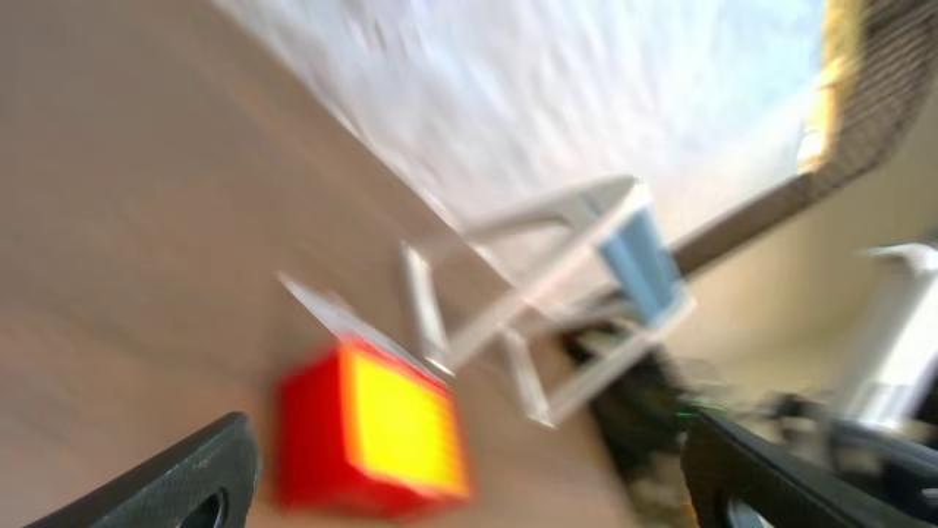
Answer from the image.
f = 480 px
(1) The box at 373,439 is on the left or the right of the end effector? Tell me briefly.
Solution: The box at 373,439? left.
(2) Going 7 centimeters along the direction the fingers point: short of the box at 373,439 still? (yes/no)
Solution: yes
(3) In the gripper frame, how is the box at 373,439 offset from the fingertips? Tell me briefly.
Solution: It's 5.7 centimeters left, 13.2 centimeters down and 12.2 centimeters forward.
